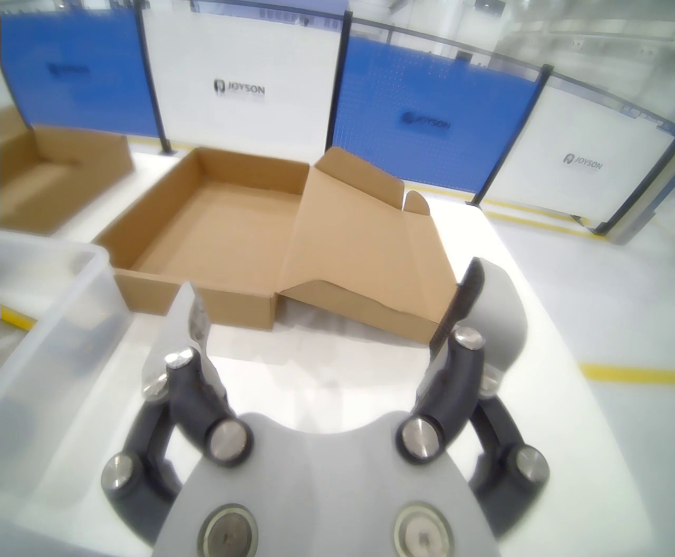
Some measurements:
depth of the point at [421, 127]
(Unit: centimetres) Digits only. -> 206.1
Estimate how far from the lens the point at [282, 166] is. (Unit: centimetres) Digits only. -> 48.3
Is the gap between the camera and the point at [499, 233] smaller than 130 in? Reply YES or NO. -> YES
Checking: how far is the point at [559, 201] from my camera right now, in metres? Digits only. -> 2.465
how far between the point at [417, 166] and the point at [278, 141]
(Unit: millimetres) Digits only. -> 1273
